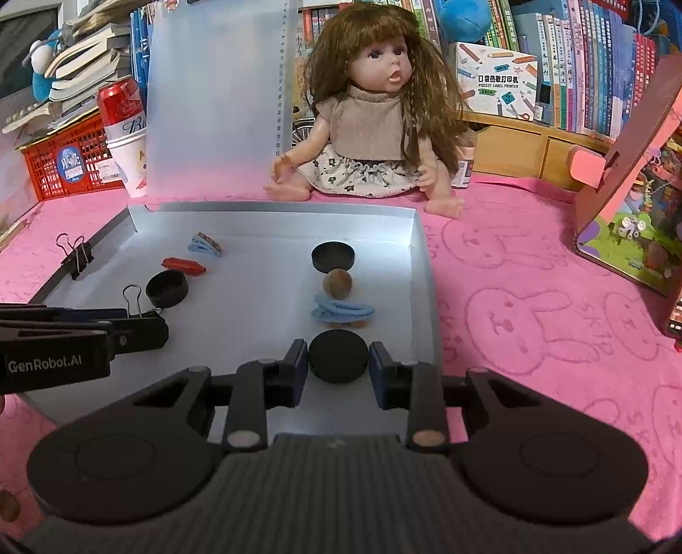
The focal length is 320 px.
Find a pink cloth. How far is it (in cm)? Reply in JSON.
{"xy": [527, 310], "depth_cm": 20.3}
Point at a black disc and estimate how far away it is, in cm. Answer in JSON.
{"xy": [337, 354], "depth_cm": 17.4}
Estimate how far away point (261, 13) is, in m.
0.294
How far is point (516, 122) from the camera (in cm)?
33.9
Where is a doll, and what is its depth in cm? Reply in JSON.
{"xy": [384, 93], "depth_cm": 29.1}
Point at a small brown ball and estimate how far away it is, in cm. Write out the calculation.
Position in the image: (337, 283)
Edge pixels: (324, 277), (350, 290)
Span in the image = √((350 - 324)² + (290 - 277)²) = 29 px
Physical span ≈ 2.0 cm
Depth = focal length × physical span / span in the image = 320 × 2.0 / 29 = 22.1 cm
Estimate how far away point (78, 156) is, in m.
0.421
